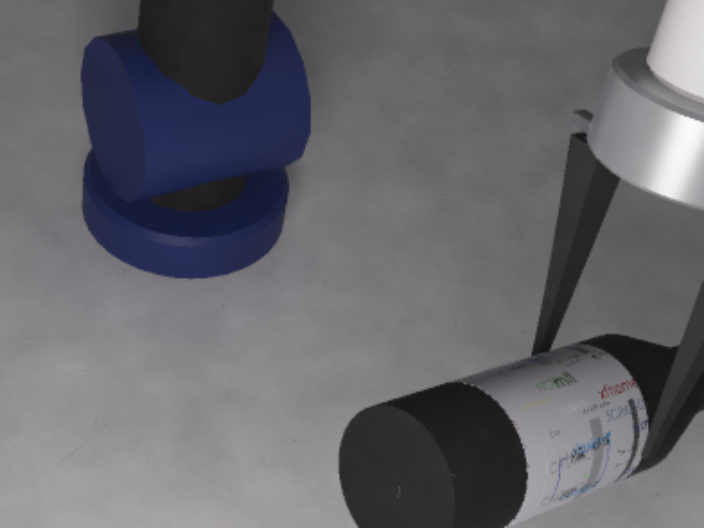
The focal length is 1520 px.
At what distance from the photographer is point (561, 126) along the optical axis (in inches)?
44.37

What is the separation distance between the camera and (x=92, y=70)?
92.0 cm

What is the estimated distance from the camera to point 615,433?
60.4 centimetres

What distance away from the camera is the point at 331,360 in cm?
91.8

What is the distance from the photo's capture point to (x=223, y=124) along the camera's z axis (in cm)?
89.3

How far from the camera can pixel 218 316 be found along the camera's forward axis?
36.62 inches

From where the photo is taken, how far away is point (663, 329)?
0.983 m

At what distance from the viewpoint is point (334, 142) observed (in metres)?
1.073

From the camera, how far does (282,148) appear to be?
3.043 ft
